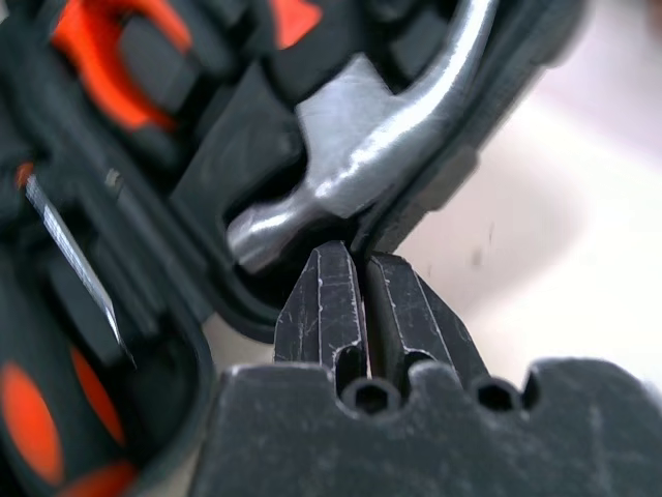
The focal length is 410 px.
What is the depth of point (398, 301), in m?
0.072
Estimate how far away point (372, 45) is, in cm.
10.3
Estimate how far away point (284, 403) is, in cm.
4.7
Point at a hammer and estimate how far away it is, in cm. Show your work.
Pixel: (383, 145)
Edge pixels: (230, 251), (493, 19)
Apparent span = √((493 - 230)² + (251 - 19)²) = 351 px
Real span ≈ 8.5 cm
Distance from the camera = focal length × real span / apparent span = 410 × 8.5 / 351 = 9.9 cm
